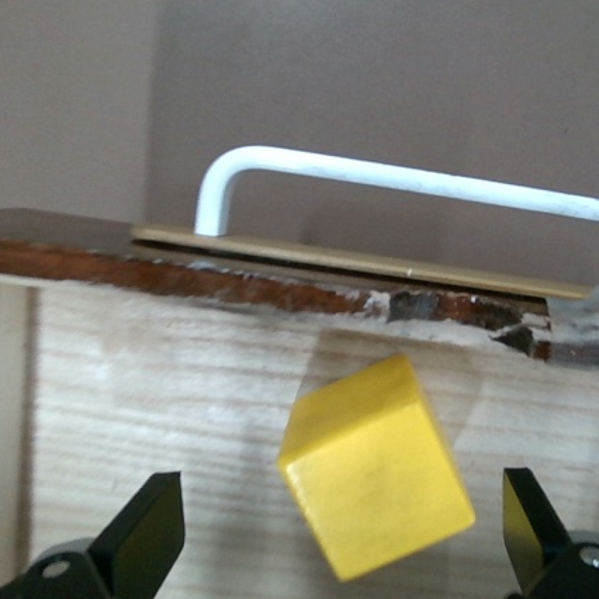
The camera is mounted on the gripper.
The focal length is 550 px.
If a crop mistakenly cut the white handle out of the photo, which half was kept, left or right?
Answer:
left
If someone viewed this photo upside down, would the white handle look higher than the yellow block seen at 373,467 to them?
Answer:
no
